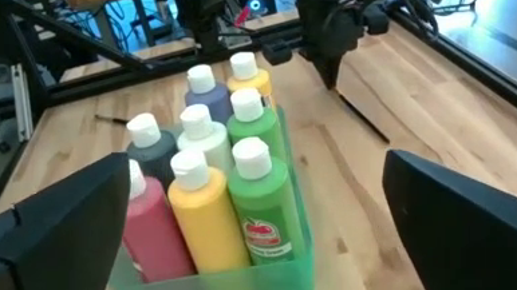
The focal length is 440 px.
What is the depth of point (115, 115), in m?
0.792
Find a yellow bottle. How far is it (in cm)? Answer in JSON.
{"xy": [200, 201], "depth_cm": 33.8}
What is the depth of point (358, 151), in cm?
55.3
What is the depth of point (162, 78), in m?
0.883
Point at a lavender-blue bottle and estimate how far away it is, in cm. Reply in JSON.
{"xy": [209, 91], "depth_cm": 47.6}
